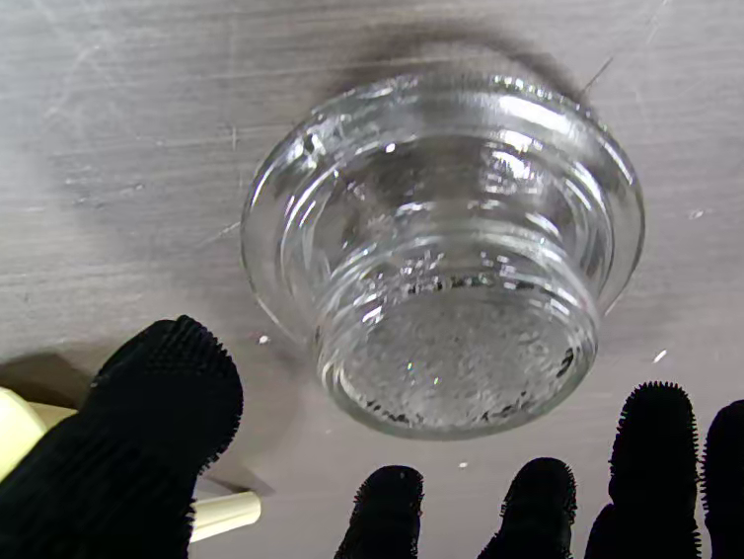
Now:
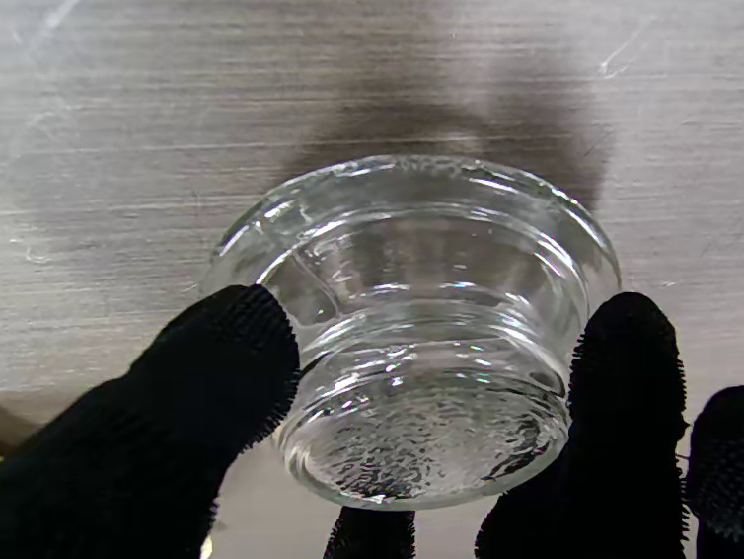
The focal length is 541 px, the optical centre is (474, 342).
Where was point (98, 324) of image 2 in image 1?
[147, 269]
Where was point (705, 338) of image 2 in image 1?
[736, 275]
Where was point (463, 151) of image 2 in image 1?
[483, 68]
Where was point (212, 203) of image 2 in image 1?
[246, 136]
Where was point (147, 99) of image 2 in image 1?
[183, 27]
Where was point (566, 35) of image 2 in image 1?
out of view
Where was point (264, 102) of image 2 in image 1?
[290, 25]
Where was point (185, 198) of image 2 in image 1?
[221, 131]
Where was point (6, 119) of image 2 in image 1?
[59, 55]
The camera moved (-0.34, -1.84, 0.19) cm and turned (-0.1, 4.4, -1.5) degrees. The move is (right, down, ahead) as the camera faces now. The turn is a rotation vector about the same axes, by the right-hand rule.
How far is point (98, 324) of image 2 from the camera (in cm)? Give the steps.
Match in image 1: (147, 269)
Lens distortion: small
Without the rotation = (147, 269) rotated by (0.1, -4.4, 1.5) degrees = (89, 255)
Disparity in y = 255 − 324 = -69 px
Pixels from centre = 255 − 342 = -87 px
Depth = (focal length × move down − pixels from centre × move ahead) ÷ disparity = (541 × (-1.84) − (-87) × 0.19) ÷ (-69) = (-995.44 − (-16.53)) ÷ (-69) = -978.91 ÷ (-69) = 14.2 cm
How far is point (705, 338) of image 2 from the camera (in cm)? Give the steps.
Match in image 1: (736, 275)
Lens distortion: small
Without the rotation = (736, 275) rotated by (0.1, -4.4, 1.5) degrees = (688, 282)
Disparity in y = 282 − 338 = -56 px
Pixels from centre = 282 − 342 = -60 px
Depth = (focal length × move down − pixels from centre × move ahead) ÷ disparity = (541 × (-1.84) − (-60) × 0.19) ÷ (-56) = (-995.44 − (-11.4)) ÷ (-56) = -984.04 ÷ (-56) = 17.6 cm
